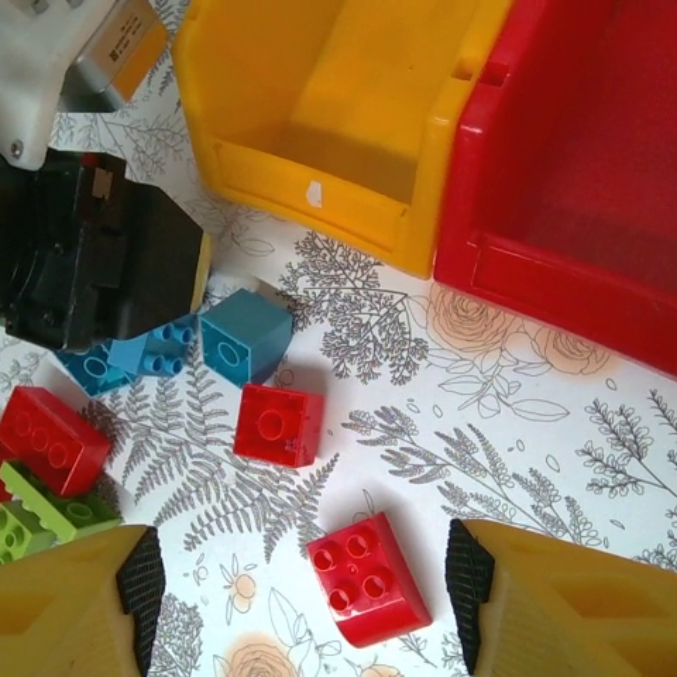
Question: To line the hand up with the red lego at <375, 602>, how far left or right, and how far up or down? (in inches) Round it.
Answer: right 1 and down 4

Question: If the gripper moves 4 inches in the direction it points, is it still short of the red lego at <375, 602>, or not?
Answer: no

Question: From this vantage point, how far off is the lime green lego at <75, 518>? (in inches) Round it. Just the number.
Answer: 11

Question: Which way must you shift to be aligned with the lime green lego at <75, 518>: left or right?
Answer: left

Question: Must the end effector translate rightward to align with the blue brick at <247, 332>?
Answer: no

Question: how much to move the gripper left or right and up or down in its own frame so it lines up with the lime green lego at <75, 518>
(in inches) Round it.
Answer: left 4 and down 5

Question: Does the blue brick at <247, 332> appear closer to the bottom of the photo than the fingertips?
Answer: no

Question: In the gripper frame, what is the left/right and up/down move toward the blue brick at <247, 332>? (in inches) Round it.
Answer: left 1 and down 1

